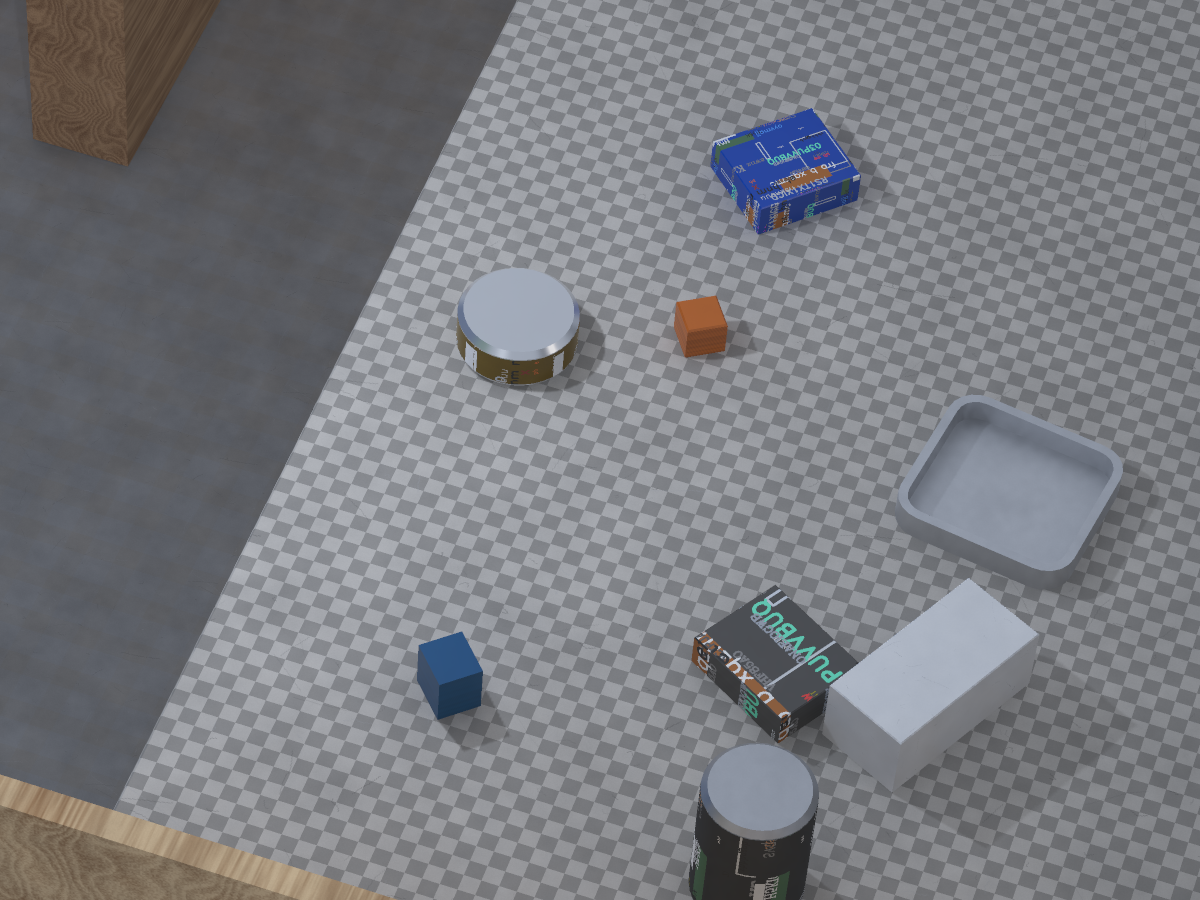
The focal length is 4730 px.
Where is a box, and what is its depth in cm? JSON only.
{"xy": [930, 684], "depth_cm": 306.4}
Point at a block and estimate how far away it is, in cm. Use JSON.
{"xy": [449, 675], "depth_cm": 306.6}
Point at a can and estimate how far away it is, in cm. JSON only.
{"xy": [753, 825], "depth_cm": 291.7}
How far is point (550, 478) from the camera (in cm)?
322.6
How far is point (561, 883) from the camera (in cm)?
301.4
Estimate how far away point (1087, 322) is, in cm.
334.5
